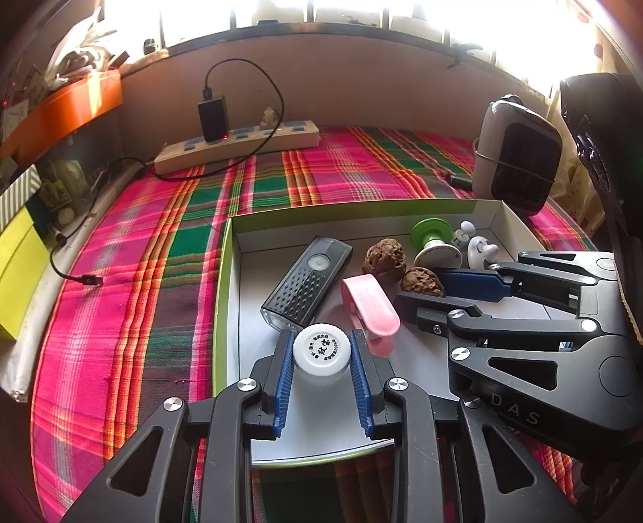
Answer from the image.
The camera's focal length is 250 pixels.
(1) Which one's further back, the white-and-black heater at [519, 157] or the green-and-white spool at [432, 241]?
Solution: the white-and-black heater
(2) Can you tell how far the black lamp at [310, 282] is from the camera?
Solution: about 13.3 cm
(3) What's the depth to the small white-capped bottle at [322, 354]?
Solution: about 10.5 cm
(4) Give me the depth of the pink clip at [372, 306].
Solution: about 12.3 cm
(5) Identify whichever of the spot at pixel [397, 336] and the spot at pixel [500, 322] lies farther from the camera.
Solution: the spot at pixel [397, 336]
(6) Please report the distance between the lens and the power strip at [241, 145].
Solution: about 29.9 cm
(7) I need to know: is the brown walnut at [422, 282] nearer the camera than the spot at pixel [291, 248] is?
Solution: yes
